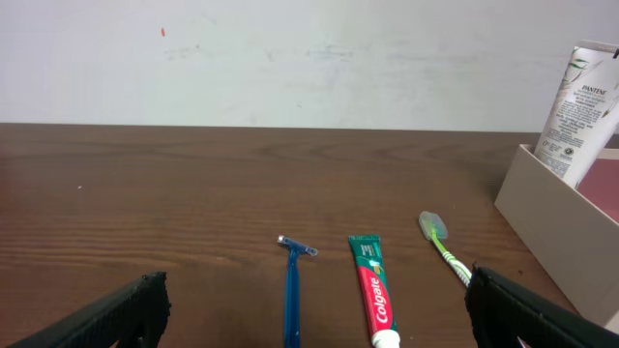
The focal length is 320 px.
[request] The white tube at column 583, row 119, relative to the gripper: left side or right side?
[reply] Right
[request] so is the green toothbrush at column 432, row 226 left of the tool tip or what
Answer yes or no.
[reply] No
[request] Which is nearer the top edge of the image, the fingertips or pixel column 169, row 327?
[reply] The fingertips
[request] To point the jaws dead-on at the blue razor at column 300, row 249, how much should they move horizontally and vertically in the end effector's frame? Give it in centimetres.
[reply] 1.1 cm to the left and 14.9 cm down
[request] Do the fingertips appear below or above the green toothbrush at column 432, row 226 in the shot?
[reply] Below
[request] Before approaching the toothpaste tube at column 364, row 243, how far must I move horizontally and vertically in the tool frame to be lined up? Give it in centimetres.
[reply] 5.8 cm to the right and 14.5 cm down
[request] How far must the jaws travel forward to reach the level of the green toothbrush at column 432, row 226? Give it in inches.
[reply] 9.1 in
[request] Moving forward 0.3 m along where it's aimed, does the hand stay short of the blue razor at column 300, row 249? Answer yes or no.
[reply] No
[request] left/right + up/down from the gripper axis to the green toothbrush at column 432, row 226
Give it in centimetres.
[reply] 14.3 cm to the right and 14.3 cm down
